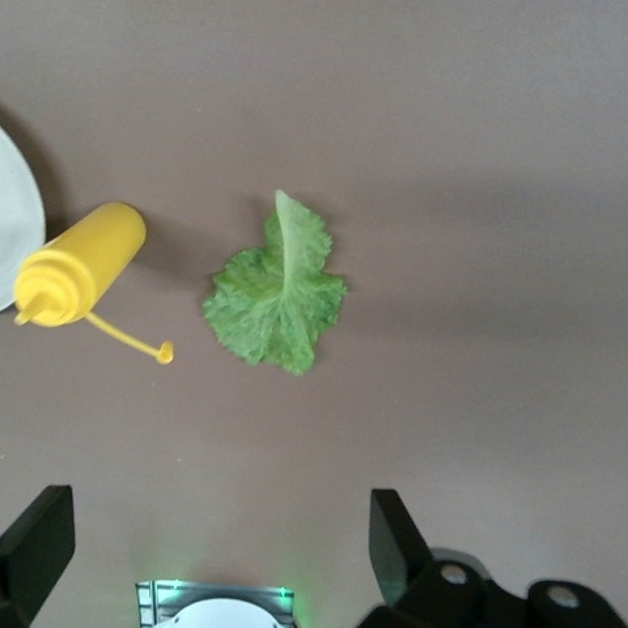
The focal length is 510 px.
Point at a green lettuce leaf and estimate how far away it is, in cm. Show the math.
Position in the image: (275, 300)
Edges: (234, 255), (333, 324)
Apparent size = √((333 - 234)² + (324 - 255)²) = 121 px
Actual size ≈ 10.6 cm
Distance from the camera = focal length × actual size / apparent size = 510 × 10.6 / 121 = 44.7 cm
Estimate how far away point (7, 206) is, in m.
0.42
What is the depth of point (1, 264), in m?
0.44
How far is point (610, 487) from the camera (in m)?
0.52
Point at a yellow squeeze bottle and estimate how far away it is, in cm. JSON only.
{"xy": [63, 280], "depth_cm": 28.8}
